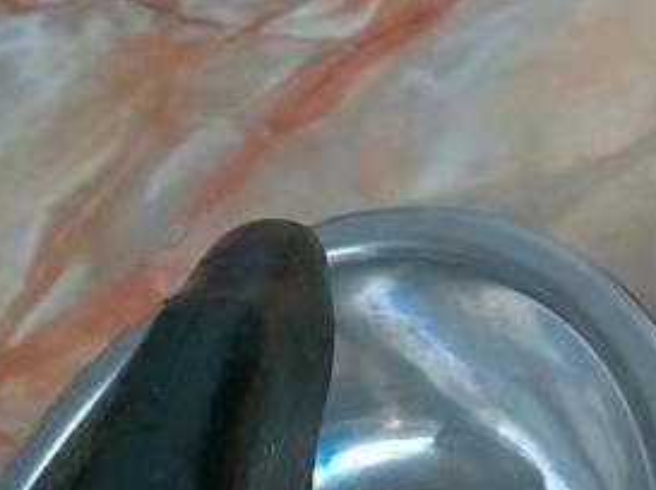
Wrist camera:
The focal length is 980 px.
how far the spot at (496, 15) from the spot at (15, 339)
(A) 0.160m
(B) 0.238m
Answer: (A)
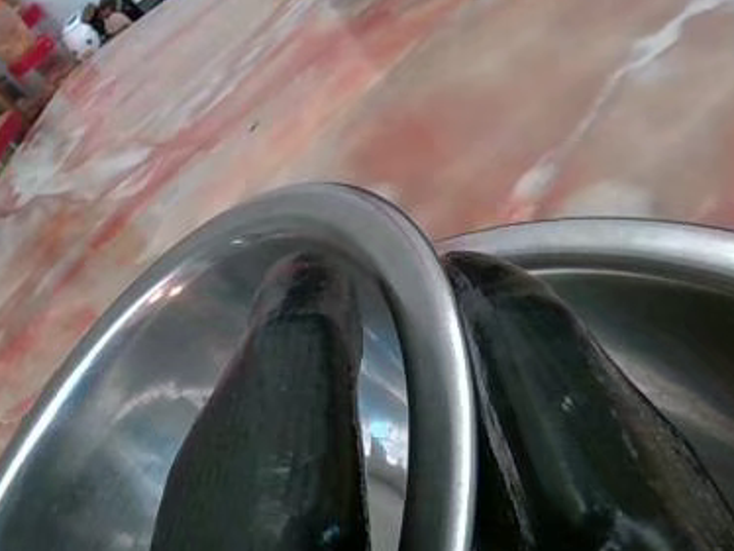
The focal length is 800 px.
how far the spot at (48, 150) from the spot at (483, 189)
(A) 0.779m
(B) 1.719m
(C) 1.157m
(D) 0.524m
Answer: (D)
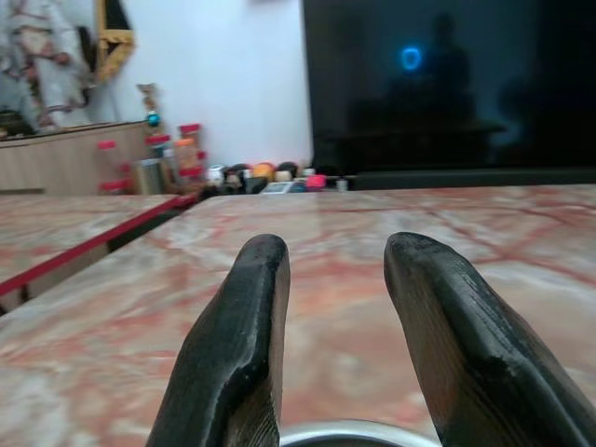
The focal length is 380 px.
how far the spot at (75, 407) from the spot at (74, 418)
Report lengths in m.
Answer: 0.013m
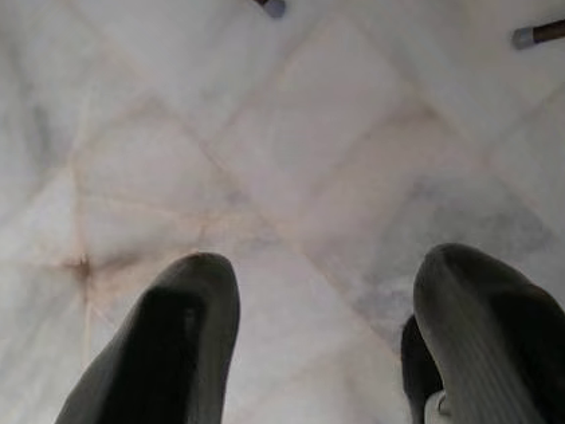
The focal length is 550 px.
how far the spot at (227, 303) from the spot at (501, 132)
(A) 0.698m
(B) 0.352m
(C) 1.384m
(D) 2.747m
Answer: (A)
